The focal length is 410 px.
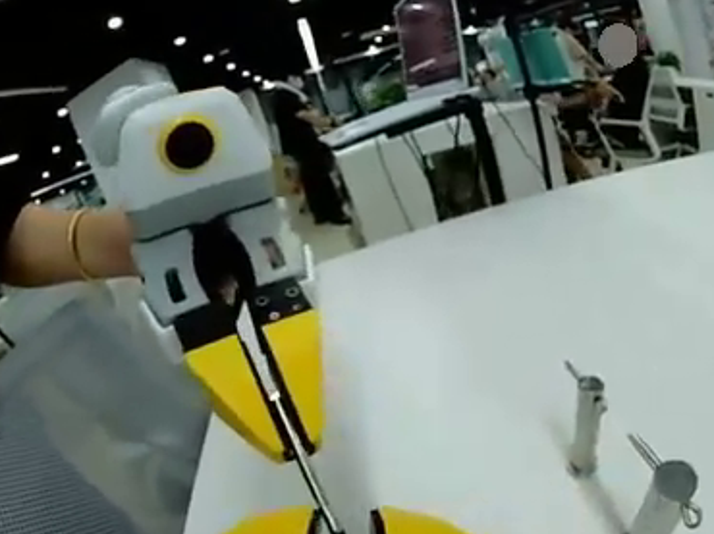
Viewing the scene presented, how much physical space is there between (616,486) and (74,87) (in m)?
4.744

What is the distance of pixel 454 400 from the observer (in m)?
0.266

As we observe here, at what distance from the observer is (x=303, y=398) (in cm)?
11.9

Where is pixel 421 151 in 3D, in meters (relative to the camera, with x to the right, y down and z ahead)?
(0.319, -0.571, 1.931)

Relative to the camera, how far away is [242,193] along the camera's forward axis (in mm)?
191

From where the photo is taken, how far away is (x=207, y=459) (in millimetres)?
275

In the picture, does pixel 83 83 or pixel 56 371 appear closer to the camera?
pixel 56 371

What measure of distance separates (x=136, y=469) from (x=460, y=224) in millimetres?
498

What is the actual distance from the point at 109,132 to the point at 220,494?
0.239 m

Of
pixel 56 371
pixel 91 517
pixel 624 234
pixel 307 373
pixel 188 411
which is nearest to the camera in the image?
pixel 307 373

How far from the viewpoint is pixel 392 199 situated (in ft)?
6.670

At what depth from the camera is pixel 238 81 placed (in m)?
4.927

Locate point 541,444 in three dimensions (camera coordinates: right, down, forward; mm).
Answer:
(111, 100, 206)

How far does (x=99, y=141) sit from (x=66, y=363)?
196mm

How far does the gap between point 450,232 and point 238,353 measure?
1.518 feet

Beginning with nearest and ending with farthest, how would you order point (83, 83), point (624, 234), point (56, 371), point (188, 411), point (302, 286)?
point (302, 286) < point (56, 371) < point (188, 411) < point (624, 234) < point (83, 83)

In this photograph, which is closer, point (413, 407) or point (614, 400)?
point (614, 400)

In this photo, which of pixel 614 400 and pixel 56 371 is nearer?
pixel 614 400

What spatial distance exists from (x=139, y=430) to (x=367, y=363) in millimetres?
201

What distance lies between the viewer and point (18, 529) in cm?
13.8

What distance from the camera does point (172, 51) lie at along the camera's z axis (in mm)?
3844

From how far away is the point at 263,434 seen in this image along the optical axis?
0.360 ft

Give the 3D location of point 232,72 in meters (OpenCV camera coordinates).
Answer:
(-1.577, -2.661, 4.833)
